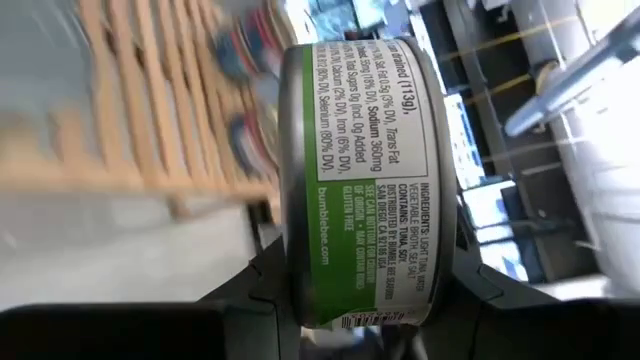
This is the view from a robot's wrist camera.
Query: Tell me the width of the green-and-white label in the real world. Measure in centimetres. Digits only.
Result: 3
Query: Checking: how far is the green-and-white label from my camera right now? Measure in centimetres. Digits only.
Result: 6
Query: What's the span of the green-and-white label along its longest direction? Measure in centimetres. Digits only.
Result: 7
